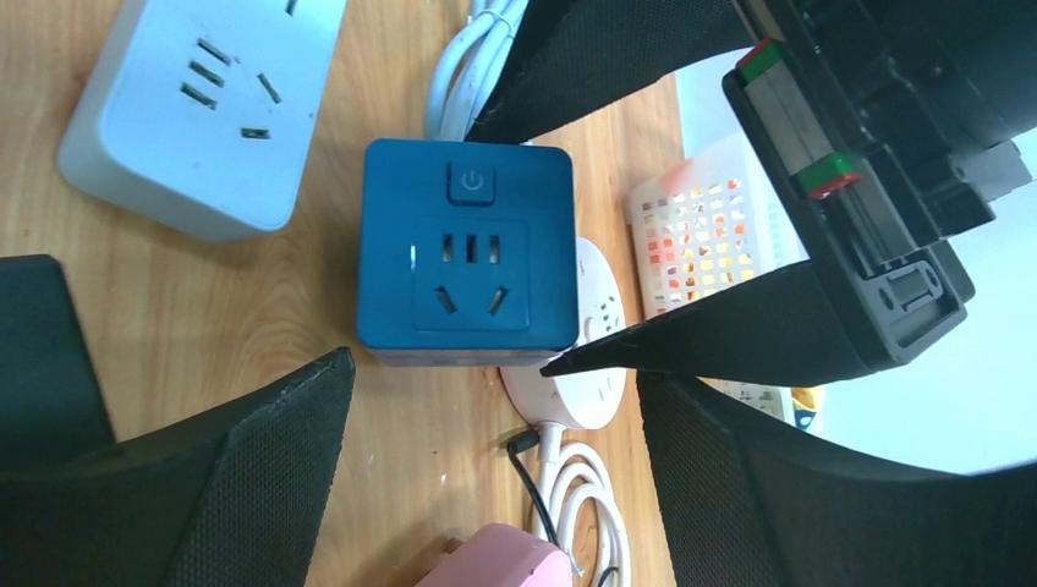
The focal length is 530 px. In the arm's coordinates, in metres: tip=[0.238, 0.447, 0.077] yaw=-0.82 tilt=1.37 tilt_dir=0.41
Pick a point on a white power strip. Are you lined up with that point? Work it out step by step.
White power strip: at (185, 146)
Going straight down, the gripper lands at: (492, 359)
Offset right in the image ≈ -0.076 m
Offset up in the image ≈ 0.037 m
Image right, in the arm's axes = (cos(yaw), sin(yaw)) = (cos(-0.82), sin(-0.82)) = (0.682, -0.731)
Image up, in the arm's axes = (-sin(yaw), cos(yaw)) = (0.731, 0.682)
Move = offset right × image right + offset up × image up = -0.076 × (0.682, -0.731) + 0.037 × (0.731, 0.682) = (-0.025, 0.081) m
New position = tip + move = (0.238, 0.447) + (-0.025, 0.081) = (0.213, 0.528) m
Distance to move = √((-0.025)² + 0.081²) = 0.085 m
Lined up (within 0.02 m)? 0.085 ≥ 0.02, so no
